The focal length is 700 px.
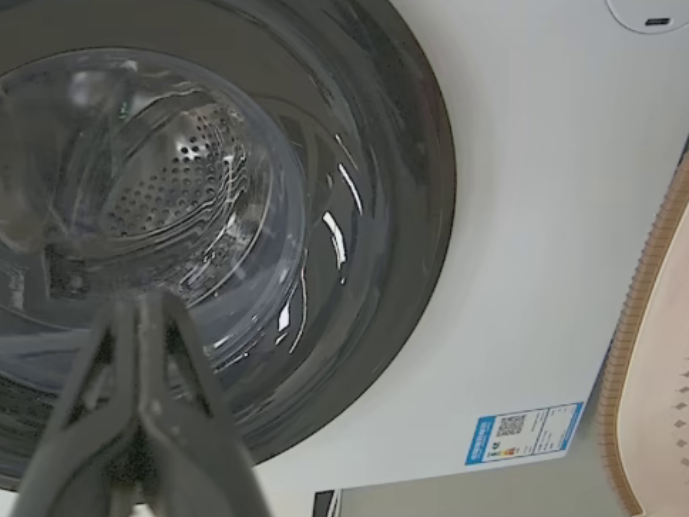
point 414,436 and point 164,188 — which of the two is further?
point 414,436

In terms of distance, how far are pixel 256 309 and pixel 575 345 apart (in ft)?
1.059

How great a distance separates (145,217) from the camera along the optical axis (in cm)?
59.0

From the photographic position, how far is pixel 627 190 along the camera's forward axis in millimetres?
683

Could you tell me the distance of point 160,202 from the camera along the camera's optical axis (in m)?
0.586

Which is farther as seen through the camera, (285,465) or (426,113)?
(285,465)

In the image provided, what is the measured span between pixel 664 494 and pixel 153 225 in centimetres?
42.7

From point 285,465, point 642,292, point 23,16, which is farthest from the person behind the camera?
point 285,465

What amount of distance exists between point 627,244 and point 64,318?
0.510 meters

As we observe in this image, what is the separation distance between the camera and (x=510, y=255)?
2.229 feet

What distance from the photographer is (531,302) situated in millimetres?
719

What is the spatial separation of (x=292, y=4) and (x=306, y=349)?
30.2 cm

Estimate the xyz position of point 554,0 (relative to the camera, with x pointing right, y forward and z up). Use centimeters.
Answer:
(14.5, 56.3, 18.6)

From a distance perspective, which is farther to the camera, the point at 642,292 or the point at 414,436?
the point at 414,436

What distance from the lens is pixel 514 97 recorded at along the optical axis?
1.947 feet

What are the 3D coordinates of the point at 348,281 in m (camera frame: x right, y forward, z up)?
(0.001, 0.609, -0.019)

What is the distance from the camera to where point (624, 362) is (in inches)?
22.33

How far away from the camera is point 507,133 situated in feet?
1.996

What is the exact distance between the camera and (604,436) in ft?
1.904

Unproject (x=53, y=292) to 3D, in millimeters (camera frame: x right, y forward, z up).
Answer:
(-256, 588, -31)

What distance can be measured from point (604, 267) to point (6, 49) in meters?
0.557

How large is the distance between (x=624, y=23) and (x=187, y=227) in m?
0.366

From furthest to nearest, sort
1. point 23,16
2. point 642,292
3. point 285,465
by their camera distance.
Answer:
point 285,465
point 642,292
point 23,16
